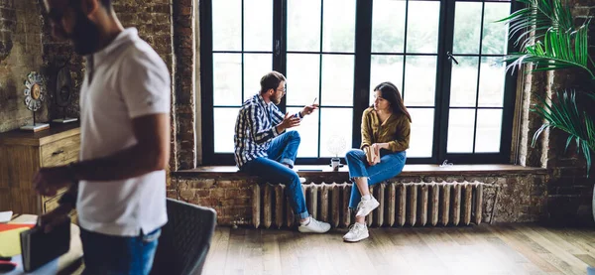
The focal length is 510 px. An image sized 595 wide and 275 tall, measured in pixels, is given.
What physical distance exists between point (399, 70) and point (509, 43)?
1065mm

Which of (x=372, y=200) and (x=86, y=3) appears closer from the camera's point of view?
(x=86, y=3)

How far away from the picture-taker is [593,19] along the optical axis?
4469 mm

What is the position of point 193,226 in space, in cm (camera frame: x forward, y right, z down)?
(177, -36, 31)

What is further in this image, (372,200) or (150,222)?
(372,200)

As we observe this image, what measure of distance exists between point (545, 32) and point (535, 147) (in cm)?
105

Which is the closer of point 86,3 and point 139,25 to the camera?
point 86,3

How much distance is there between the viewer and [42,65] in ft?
14.1

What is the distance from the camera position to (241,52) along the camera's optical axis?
15.1 feet

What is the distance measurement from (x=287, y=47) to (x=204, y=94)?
861mm

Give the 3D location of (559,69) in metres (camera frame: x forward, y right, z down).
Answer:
(4.53, 2.32, -0.60)

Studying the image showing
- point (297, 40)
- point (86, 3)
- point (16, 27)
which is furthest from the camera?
point (297, 40)

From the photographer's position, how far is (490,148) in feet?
16.2

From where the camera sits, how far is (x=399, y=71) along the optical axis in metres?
4.76

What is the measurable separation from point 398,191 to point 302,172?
86 centimetres

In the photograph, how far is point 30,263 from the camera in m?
1.45

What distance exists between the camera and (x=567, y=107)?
4.41 metres

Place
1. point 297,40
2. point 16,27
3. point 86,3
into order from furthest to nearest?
1. point 297,40
2. point 16,27
3. point 86,3

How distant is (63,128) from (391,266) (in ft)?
8.76

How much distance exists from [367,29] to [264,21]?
94cm

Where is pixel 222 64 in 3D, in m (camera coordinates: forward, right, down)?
(4.61, -0.68, -0.66)

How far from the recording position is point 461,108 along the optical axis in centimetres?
485

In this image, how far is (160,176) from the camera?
1.49 meters
